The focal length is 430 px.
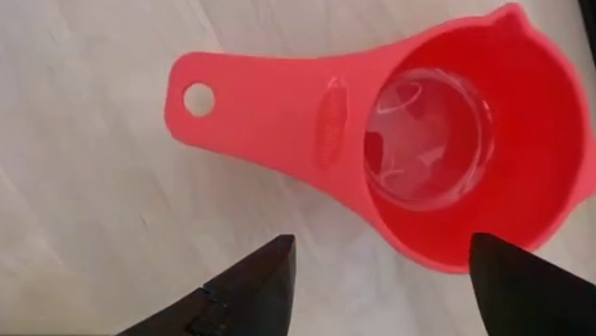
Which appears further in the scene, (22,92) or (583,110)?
(22,92)

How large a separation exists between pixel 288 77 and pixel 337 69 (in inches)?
0.59

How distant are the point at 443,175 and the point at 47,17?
0.550ft

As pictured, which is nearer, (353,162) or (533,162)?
(353,162)

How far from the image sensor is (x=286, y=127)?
130 mm

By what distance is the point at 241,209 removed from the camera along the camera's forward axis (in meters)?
0.181

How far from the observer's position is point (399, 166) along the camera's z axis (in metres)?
0.184

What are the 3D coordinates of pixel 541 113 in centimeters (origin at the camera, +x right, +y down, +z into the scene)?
(9.1, -2.1, 14.9)

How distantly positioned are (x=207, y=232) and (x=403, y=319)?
10.0 cm

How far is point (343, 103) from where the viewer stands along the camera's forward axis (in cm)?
12.8

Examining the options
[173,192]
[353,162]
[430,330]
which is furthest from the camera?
[430,330]

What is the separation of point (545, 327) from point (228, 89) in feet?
0.340

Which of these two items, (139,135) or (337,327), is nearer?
(139,135)

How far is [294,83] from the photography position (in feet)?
0.424

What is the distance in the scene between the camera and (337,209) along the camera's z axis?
0.610 ft

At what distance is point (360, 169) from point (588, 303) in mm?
76

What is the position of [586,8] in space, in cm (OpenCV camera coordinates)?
(13.1, -7.3, 18.1)

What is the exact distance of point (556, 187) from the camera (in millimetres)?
146

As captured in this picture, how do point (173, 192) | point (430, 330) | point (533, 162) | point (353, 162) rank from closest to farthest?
point (353, 162)
point (533, 162)
point (173, 192)
point (430, 330)

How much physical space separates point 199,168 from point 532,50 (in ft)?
0.428

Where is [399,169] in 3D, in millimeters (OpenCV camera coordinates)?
(45, 1, 184)

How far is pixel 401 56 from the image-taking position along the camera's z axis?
128mm

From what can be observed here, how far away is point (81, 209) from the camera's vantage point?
0.174 metres
